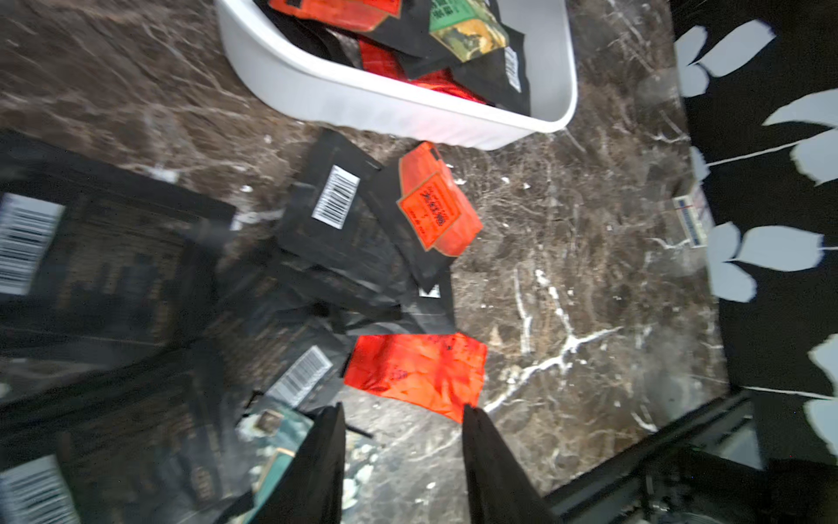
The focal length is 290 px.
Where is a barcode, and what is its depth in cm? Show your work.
Pixel: (335, 198)
Opposite edges: (326, 223), (348, 172)
Size in the image = √((348 - 326)² + (223 - 172)²) = 56 px
Actual size ≈ 3.3 cm
Depth = focal length × actual size / size in the image = 290 × 3.3 / 56 = 17.1 cm
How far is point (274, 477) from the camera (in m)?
0.145
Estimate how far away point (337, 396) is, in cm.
17.2
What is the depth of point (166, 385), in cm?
13.0
